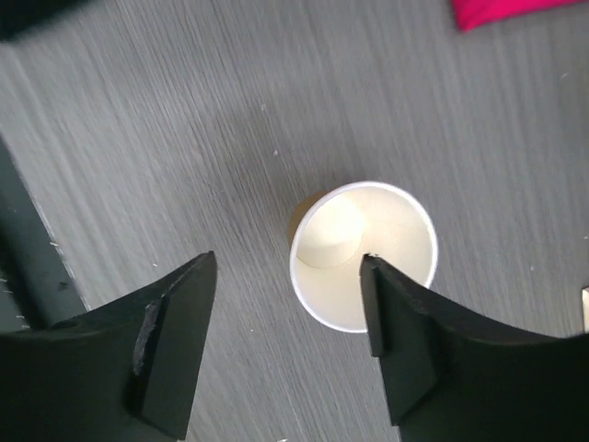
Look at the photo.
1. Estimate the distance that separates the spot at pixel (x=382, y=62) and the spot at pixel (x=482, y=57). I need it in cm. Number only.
8.9
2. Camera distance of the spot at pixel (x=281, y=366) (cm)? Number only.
30.6
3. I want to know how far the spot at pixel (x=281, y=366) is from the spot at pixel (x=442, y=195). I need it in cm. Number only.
20.1
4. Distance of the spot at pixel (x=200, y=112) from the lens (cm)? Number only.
26.1
